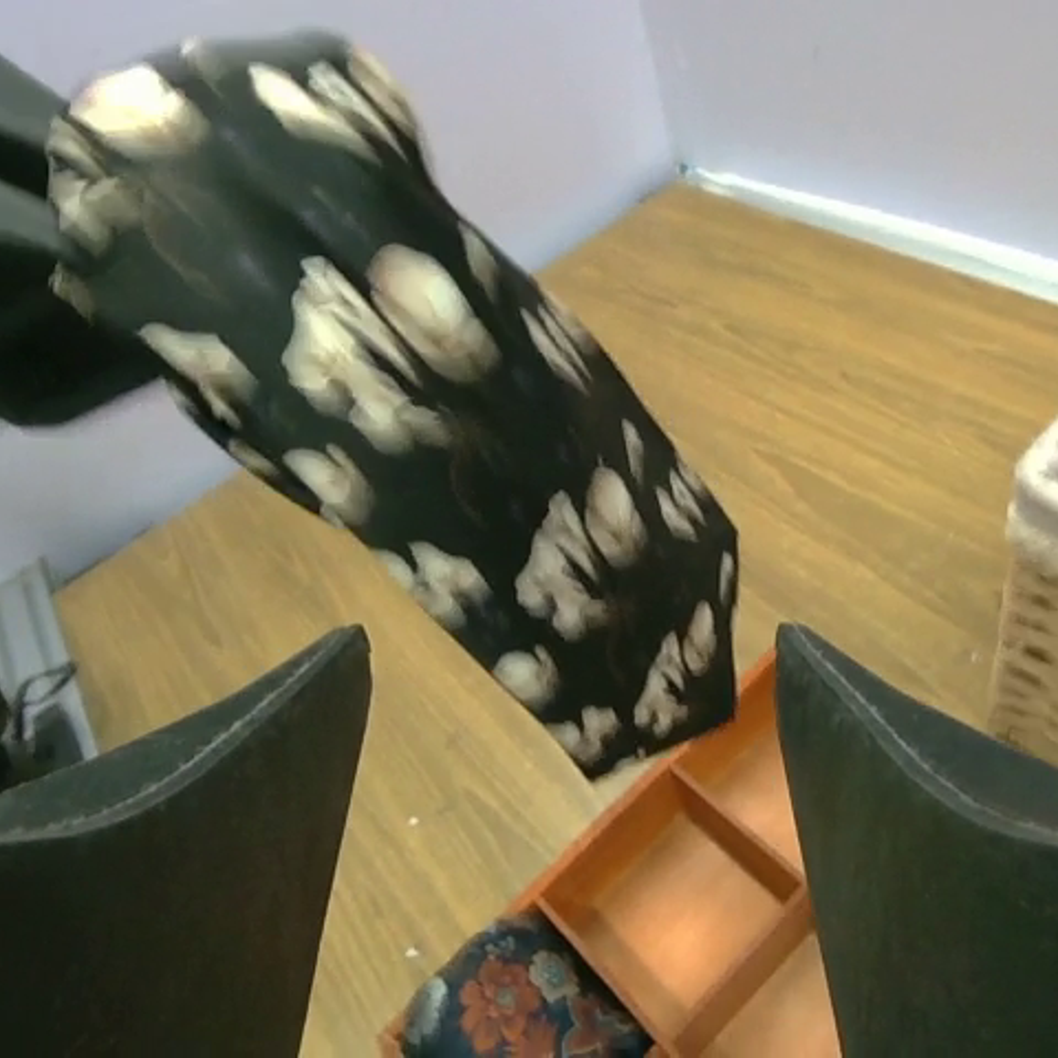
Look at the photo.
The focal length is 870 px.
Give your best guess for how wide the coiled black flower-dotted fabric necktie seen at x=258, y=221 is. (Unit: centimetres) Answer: 6.0 centimetres.
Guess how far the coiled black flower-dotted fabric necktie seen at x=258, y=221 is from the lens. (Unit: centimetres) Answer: 13.1 centimetres.
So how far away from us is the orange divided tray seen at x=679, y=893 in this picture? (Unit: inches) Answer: 16.2 inches.
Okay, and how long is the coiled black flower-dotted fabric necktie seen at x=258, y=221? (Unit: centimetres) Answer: 16.3 centimetres.
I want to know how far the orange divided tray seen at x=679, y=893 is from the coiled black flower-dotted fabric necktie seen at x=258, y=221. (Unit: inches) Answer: 14.4 inches.
